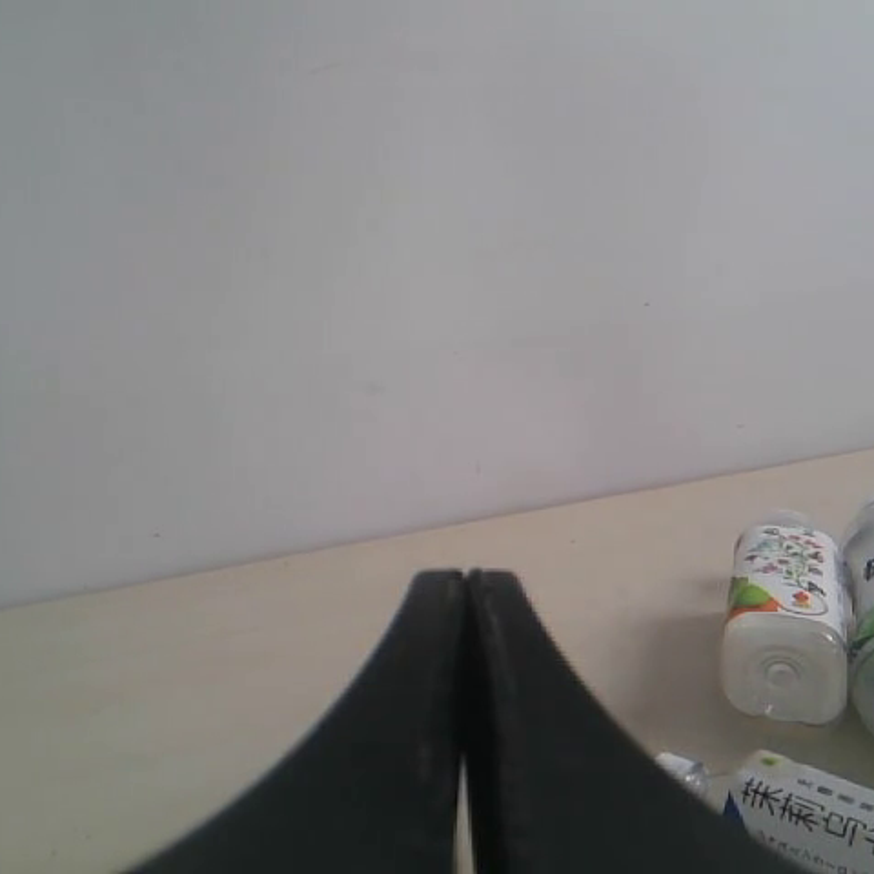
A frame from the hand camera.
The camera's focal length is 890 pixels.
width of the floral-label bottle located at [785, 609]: 0.06 m
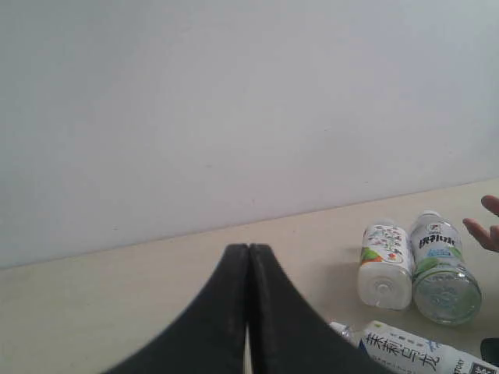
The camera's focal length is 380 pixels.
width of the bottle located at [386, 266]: 0.06 m
